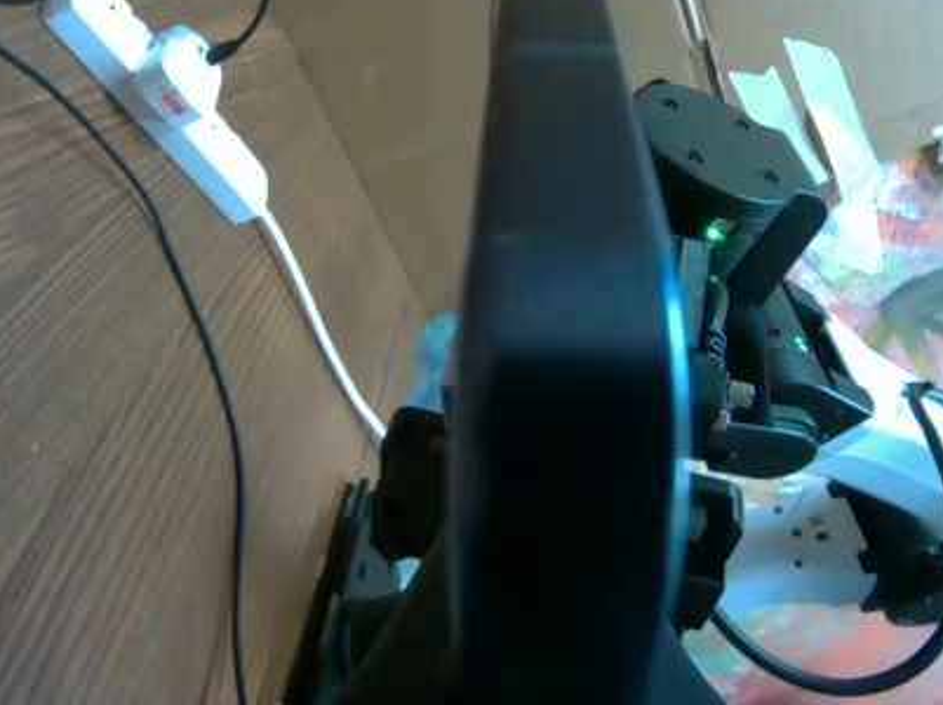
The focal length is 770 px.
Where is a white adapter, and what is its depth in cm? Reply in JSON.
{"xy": [158, 74], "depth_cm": 49.8}
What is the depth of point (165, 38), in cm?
51.5
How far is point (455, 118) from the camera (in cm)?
90.8
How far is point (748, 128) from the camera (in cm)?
25.1
